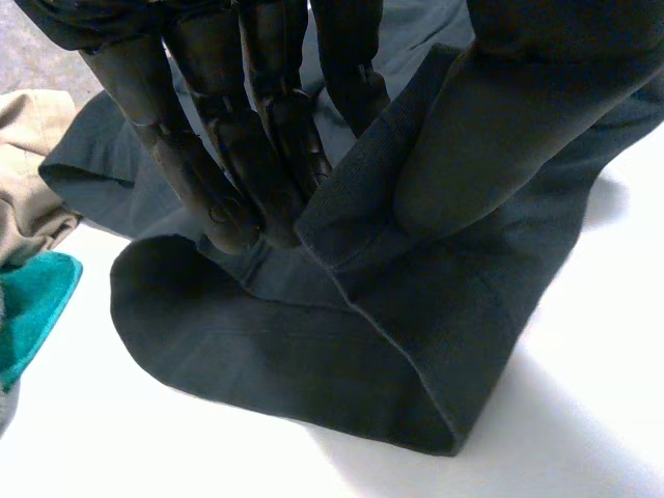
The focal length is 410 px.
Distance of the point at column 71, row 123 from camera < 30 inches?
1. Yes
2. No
1
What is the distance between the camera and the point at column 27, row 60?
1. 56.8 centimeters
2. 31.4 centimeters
1
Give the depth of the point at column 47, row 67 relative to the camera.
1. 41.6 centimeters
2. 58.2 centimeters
2
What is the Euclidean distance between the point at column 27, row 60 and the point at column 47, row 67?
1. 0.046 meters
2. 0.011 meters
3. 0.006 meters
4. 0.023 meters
4
